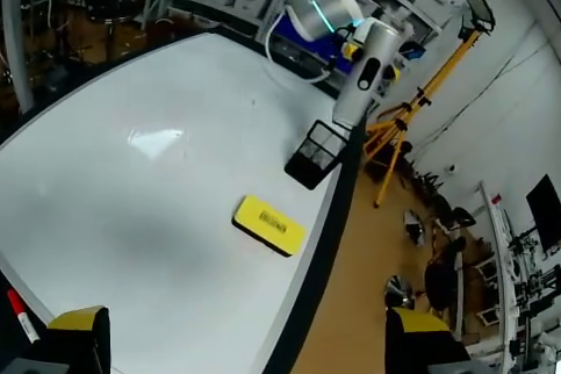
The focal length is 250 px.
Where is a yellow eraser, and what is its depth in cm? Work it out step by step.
Position in the image: (258, 218)
Endpoints: (239, 207), (301, 245)
Apparent size = √((301 − 239)² + (245 − 207)²) = 73 px
Actual size ≈ 11.0 cm
Depth = focal length × actual size / apparent size = 250 × 11.0 / 73 = 37.7 cm
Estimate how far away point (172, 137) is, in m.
0.417
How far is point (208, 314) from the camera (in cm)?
29.3
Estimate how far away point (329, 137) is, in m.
0.435
